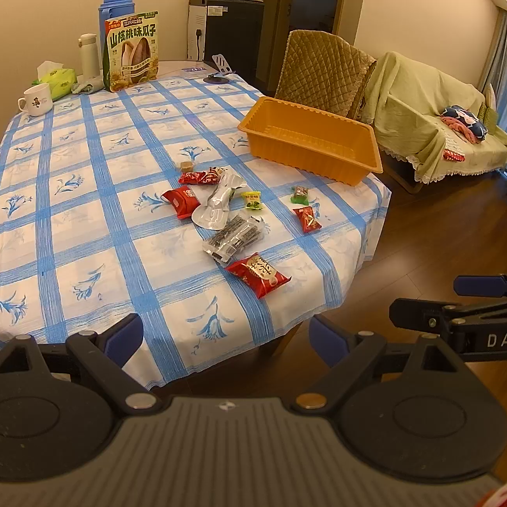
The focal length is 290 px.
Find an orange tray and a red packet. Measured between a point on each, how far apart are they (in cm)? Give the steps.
Orange tray: at (347, 150), depth ≈ 61.5 cm
Red packet: at (252, 270), depth ≈ 33.7 cm
Gap across the image ≈ 35.9 cm
Depth gap = 61.5 - 33.7 = 27.8 cm
Total distance = sqrt(gap across the image^2 + depth gap^2) = sqrt(35.9^2 + 27.8^2) = 45.4 cm
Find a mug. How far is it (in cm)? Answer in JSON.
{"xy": [38, 97], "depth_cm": 63.4}
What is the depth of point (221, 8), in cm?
100.9
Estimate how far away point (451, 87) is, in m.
1.984
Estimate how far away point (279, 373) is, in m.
1.006
